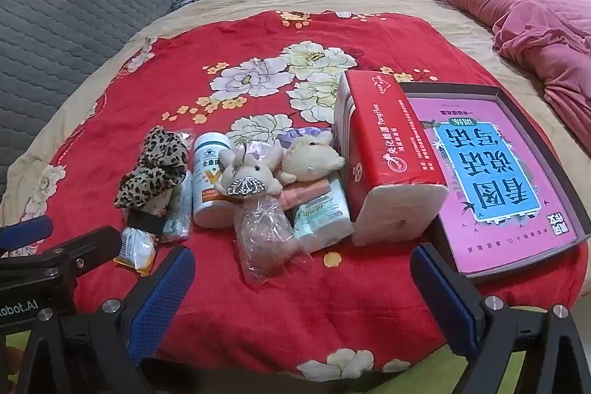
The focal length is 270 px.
Tell me which of the white plush toy at <310, 158> and the red flowered blanket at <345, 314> is more distant from the lens.
=> the white plush toy
How wide must the gripper open to fit around the white plush toy at <310, 158>, in cm? Round it.
=> 5 cm
